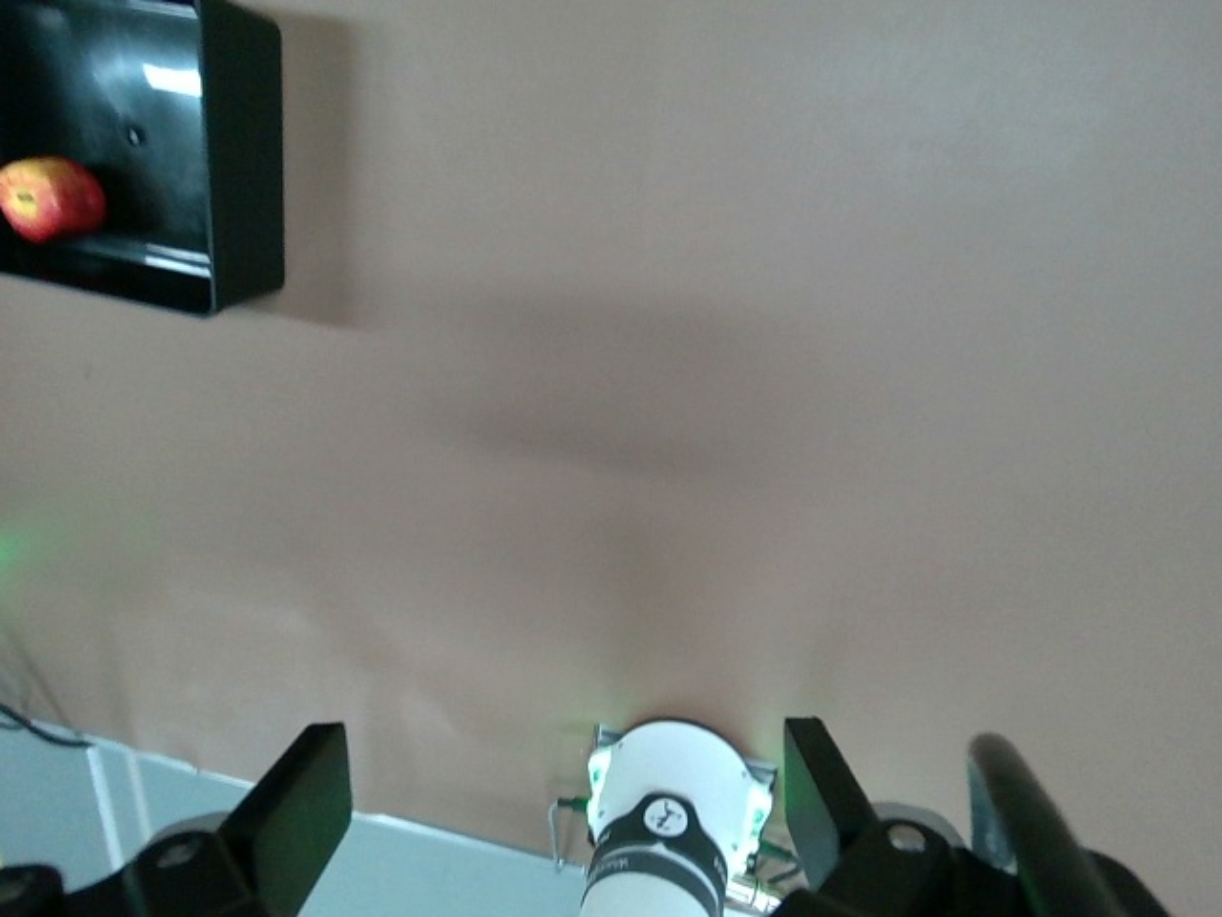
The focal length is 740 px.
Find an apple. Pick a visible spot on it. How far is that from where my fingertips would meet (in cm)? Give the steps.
Where the fingertips would meet: pixel (567, 730), depth ≈ 16.4 cm
Apple: pixel (52, 199), depth ≈ 62.7 cm
Ahead = object depth - fingertip depth = 62.7 - 16.4 = 46.3 cm
Right of the fingertips ≈ -47.1 cm
Down from the fingertips ≈ -28.4 cm
Distance = √(ahead² + right² + down²) = √(46.3² + (-47.1)² + (-28.4)²) = 71.9 cm
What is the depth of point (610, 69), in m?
0.551
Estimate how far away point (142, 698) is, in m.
0.937
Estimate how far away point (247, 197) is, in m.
0.592
